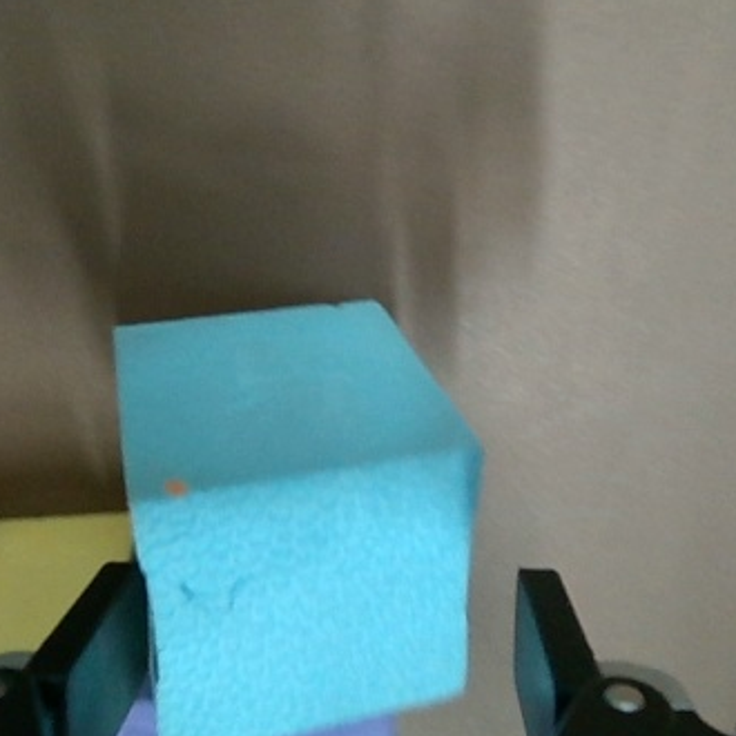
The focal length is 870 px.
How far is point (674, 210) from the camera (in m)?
0.189
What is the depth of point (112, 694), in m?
0.137
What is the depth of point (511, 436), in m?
0.212
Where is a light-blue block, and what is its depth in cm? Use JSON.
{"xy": [302, 462], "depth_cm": 13.8}
